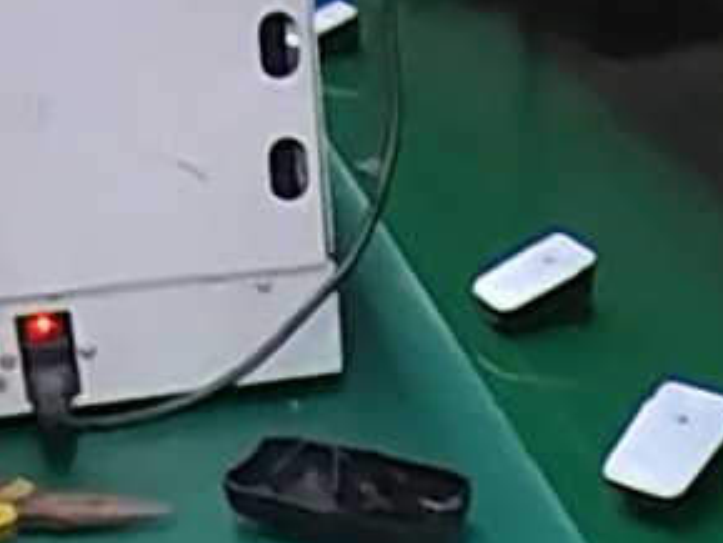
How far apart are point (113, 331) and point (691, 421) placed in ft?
0.99

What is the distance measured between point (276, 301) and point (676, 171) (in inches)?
27.11

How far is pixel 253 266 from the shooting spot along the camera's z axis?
83.1 cm

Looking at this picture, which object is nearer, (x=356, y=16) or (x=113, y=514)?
(x=113, y=514)

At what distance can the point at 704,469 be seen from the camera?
0.73 metres

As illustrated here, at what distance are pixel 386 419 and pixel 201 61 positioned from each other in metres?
0.21

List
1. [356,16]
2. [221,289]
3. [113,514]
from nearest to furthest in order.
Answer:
[113,514]
[221,289]
[356,16]

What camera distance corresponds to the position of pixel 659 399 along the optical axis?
0.78m

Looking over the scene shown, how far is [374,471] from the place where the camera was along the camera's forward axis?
74.4 cm

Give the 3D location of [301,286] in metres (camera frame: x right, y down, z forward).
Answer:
(-0.032, 0.008, 0.839)

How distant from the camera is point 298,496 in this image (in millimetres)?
743

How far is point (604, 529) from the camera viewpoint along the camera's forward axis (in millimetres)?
765

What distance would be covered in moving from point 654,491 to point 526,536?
0.06 m

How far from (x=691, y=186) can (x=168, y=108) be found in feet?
2.39

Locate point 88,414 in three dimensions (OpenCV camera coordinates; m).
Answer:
(-0.139, 0.073, 0.821)

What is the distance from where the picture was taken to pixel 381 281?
1013 millimetres

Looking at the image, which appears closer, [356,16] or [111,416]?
[111,416]

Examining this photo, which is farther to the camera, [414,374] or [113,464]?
[414,374]

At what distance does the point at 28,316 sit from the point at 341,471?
19.5cm

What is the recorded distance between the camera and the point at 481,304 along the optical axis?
0.96 m

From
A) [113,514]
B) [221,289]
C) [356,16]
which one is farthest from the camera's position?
[356,16]

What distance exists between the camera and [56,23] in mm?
781

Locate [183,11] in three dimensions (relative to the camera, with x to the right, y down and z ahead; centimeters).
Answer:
(-8.7, -12.9, 78.3)
